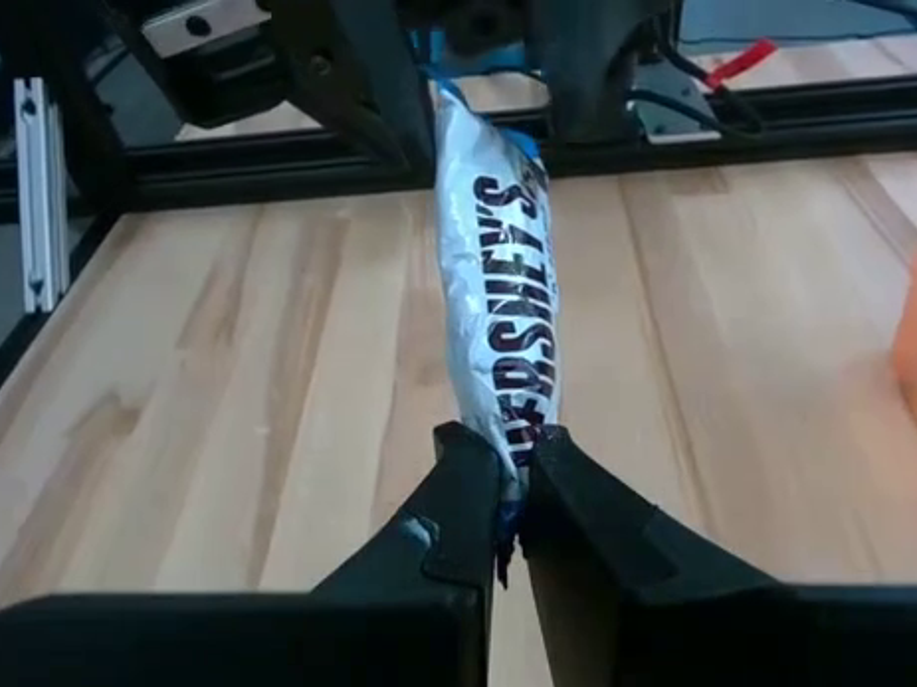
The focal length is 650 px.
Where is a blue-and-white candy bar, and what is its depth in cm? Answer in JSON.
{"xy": [498, 297], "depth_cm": 10.1}
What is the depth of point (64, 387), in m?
0.364
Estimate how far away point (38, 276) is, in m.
0.420
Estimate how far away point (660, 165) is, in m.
0.451
